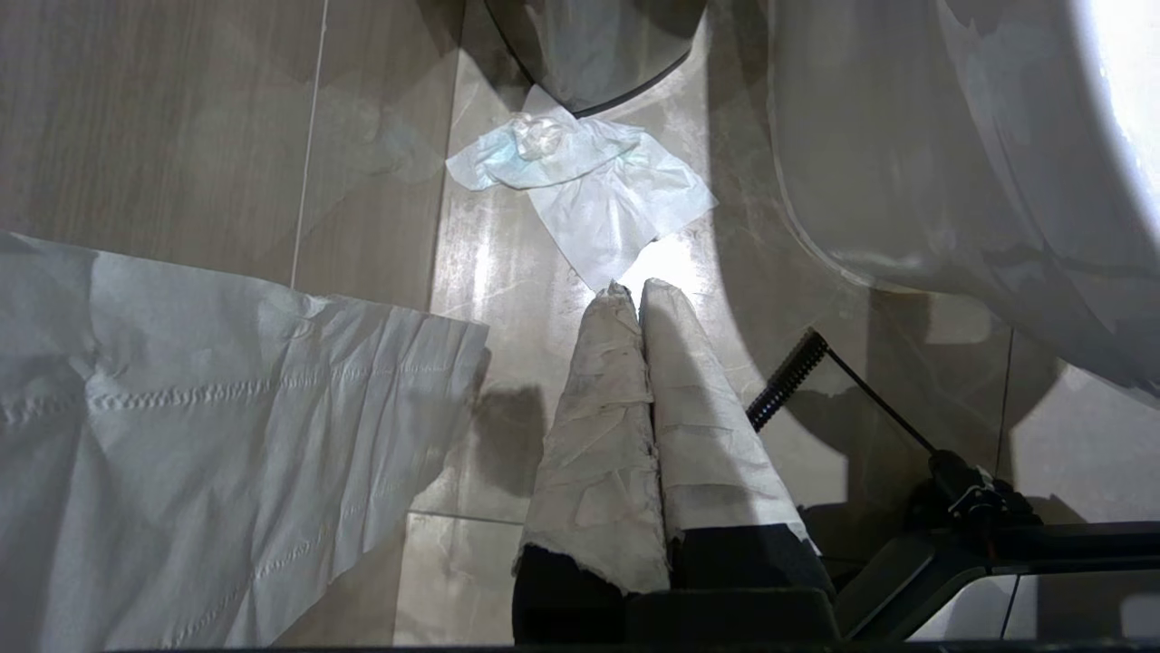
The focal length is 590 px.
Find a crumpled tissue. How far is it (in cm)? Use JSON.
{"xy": [588, 178], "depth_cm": 61.1}
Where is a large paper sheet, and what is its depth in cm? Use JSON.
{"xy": [208, 436], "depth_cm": 11.9}
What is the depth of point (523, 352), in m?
0.616
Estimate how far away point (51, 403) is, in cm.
8.3
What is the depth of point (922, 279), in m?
0.517
